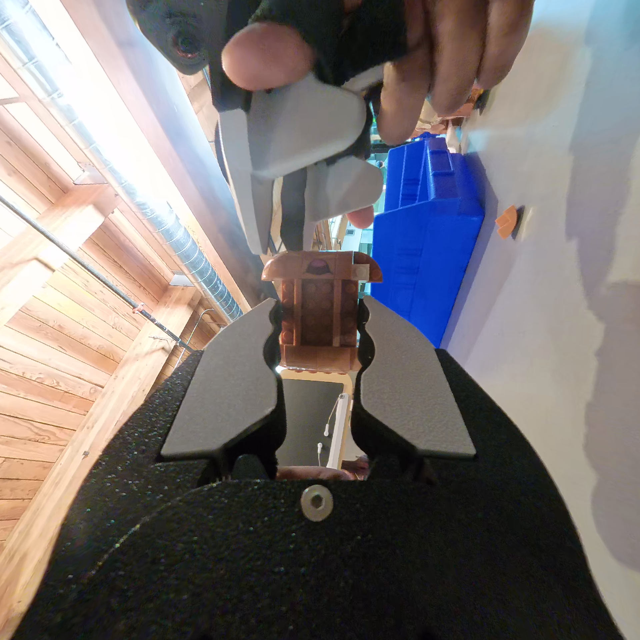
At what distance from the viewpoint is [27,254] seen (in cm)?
172.8

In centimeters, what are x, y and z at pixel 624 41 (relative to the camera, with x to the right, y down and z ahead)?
(12.2, -11.1, 10.7)

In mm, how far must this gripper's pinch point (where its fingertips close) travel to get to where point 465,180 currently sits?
274

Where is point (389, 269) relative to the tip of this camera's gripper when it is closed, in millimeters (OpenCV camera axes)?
(80, -49, 164)

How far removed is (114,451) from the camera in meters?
0.062

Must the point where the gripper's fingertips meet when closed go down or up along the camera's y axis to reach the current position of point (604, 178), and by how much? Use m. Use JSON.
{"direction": "up", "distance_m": 0.048}

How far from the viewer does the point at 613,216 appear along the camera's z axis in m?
0.104

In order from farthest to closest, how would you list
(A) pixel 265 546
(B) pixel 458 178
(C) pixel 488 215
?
(B) pixel 458 178, (C) pixel 488 215, (A) pixel 265 546

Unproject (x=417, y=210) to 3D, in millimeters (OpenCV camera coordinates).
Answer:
(92, -104, 254)

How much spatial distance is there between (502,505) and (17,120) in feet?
10.063

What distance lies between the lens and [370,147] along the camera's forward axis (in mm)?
167

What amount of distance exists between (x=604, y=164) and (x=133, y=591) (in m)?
0.192

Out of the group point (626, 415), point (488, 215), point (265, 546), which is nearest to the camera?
point (265, 546)

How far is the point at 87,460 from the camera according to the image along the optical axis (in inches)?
86.87

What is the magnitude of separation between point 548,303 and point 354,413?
0.133 m

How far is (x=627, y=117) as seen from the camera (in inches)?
4.00

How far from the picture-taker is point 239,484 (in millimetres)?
52

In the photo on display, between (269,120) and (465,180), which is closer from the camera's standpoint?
(269,120)

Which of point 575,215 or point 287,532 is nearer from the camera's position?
point 287,532

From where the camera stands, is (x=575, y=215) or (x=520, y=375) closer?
(x=575, y=215)

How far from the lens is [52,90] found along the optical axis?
1378 millimetres

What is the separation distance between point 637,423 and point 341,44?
0.167 m

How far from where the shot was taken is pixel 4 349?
72.94 inches

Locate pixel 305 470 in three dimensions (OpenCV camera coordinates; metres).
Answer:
(-0.006, 0.064, 0.114)

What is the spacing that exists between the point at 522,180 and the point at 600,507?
0.618 feet

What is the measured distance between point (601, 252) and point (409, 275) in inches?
8.04

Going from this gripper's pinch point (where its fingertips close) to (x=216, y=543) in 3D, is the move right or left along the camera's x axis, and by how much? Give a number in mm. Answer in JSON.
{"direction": "left", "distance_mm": 16}
